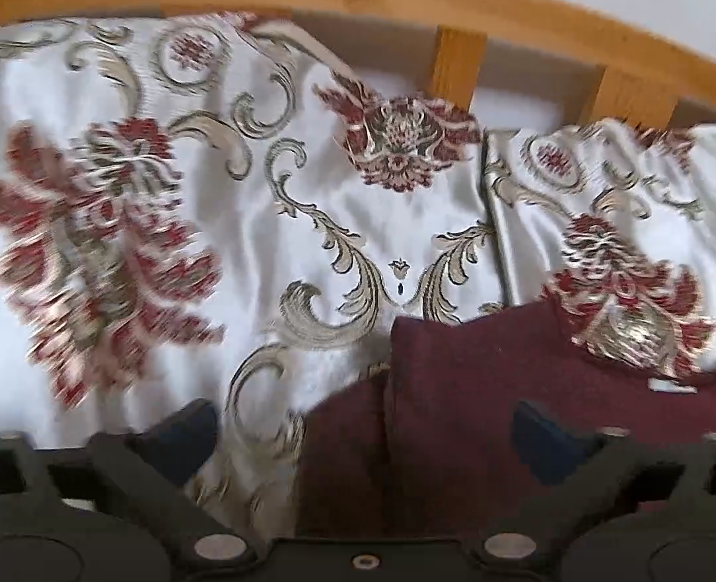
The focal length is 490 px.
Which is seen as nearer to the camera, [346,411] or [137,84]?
[346,411]

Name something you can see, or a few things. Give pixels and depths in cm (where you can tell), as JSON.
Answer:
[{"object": "white floral satin bedspread", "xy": [229, 240], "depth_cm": 30.0}, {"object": "dark maroon knitted garment", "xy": [592, 425]}]

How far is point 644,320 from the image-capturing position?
0.993ft

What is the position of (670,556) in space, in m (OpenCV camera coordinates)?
(0.042, 0.036, 0.050)

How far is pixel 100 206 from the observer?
0.249 m

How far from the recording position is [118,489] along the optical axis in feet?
0.242

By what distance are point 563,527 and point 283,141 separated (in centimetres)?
34.3

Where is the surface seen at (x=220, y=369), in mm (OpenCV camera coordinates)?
(-72, 41, 250)

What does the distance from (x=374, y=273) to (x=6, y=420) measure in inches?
9.08

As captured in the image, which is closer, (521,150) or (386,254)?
(386,254)

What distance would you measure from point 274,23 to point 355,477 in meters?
0.372

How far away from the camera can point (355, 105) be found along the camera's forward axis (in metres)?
0.400

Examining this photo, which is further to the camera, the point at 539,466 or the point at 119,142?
the point at 119,142

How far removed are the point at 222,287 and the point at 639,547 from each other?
10.22 inches

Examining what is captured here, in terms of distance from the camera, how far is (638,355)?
0.961 feet

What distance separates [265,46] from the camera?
0.369m

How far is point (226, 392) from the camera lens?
0.795ft

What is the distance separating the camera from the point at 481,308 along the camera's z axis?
309mm
